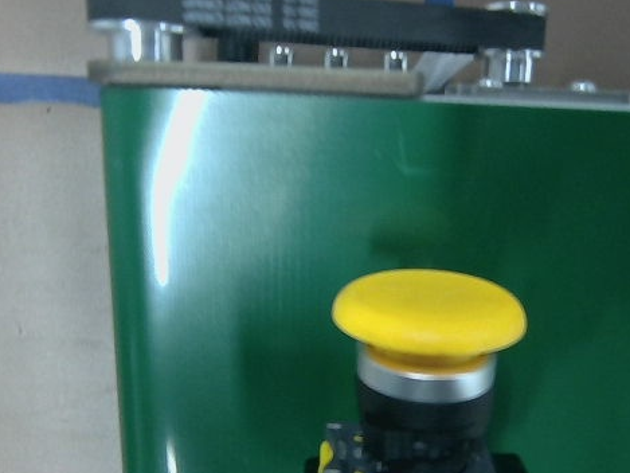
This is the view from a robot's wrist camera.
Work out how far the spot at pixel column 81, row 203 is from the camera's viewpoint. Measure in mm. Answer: approximately 232 mm
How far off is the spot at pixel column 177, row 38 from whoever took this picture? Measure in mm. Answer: approximately 158 mm
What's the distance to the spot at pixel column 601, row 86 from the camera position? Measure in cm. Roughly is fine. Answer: approximately 22 cm
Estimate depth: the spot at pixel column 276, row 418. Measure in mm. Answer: approximately 170 mm
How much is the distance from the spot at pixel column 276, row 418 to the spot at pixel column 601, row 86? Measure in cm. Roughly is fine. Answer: approximately 16 cm
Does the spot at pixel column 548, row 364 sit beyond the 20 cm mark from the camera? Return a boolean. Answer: false
